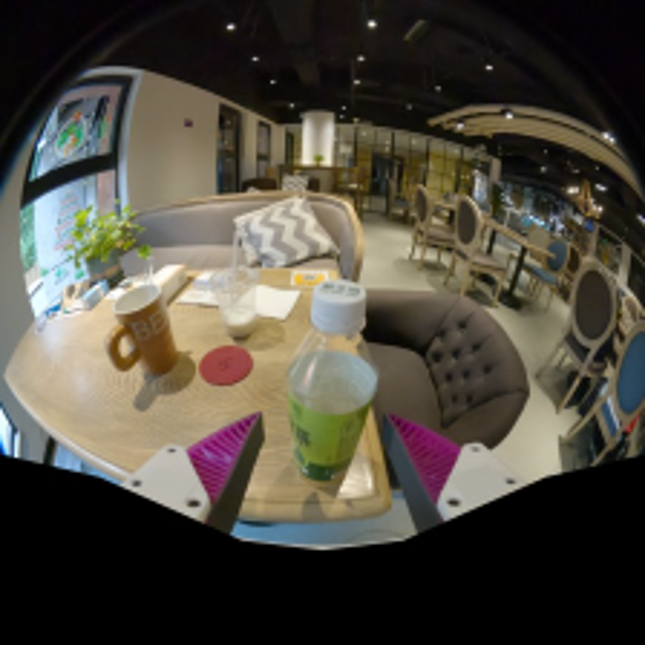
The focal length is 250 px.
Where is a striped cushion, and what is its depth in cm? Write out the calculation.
Location: (289, 234)
Opposite edges: (257, 256), (318, 222)
Size in pixels = sqrt((318 - 257)^2 + (256 - 222)^2) = 70 px
Actual size ≈ 37.5 cm
Depth = focal length * actual size / size in pixels = 250 * 37.5 / 70 = 133.9 cm
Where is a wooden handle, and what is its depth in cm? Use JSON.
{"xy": [119, 361], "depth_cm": 26.4}
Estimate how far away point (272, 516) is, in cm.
19.6
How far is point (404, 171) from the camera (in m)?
5.166
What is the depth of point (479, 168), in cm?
460.8
